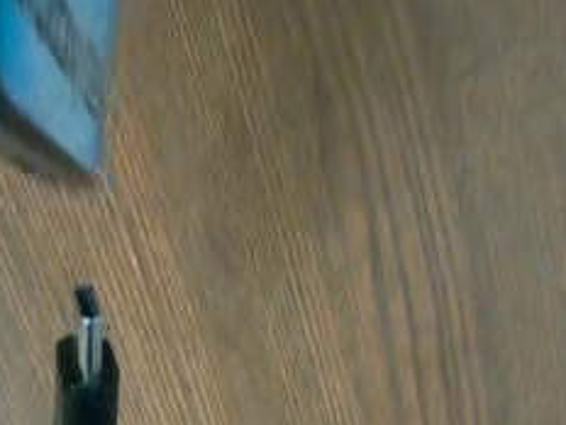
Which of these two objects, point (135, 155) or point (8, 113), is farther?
point (135, 155)

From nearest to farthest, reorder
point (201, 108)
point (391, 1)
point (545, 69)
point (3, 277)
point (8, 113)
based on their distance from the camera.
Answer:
1. point (8, 113)
2. point (3, 277)
3. point (201, 108)
4. point (391, 1)
5. point (545, 69)

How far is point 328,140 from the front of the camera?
242mm

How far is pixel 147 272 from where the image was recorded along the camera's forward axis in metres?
0.219

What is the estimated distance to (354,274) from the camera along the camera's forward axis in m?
0.260

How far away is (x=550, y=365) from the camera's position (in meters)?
0.322

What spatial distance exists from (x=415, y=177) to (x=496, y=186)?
0.115ft

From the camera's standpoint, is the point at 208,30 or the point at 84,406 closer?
the point at 84,406

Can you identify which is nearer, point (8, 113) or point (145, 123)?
point (8, 113)

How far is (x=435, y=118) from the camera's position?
26.3 cm

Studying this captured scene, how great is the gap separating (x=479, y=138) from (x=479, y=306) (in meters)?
0.059

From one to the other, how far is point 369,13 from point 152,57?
70 mm

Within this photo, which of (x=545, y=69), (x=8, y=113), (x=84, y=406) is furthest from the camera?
(x=545, y=69)

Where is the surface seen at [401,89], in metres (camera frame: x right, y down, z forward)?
(0.034, -0.037, 0.253)

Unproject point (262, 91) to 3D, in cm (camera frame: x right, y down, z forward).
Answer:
(-0.7, -3.4, 22.6)

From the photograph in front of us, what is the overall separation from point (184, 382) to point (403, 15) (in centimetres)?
12.6

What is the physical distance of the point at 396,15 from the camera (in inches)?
9.66

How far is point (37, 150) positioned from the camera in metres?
0.074

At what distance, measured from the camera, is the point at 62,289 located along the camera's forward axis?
206mm

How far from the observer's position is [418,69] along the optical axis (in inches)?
10.02

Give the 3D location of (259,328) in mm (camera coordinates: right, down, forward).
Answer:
(-8, 35, 245)

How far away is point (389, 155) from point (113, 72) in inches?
3.75

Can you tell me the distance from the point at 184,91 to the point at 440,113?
0.090 metres
